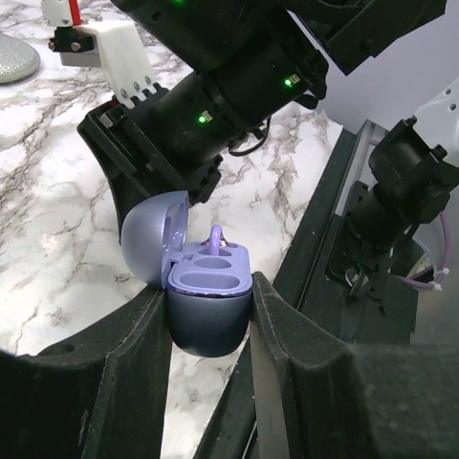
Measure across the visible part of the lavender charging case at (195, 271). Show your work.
Physical size ~ 5.4 cm
Edge pixels: (151, 198), (239, 343)
Size in pixels = sqrt((239 - 151)**2 + (343 - 198)**2) = 170 px
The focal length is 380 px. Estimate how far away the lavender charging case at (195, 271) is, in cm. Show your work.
Depth = focal length * physical size / size in pixels = 380 * 5.4 / 170 = 12.1 cm
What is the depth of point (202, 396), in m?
0.289
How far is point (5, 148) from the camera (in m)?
0.377
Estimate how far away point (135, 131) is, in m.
0.250
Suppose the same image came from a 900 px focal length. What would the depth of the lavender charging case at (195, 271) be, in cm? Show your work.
Depth = focal length * physical size / size in pixels = 900 * 5.4 / 170 = 28.6 cm
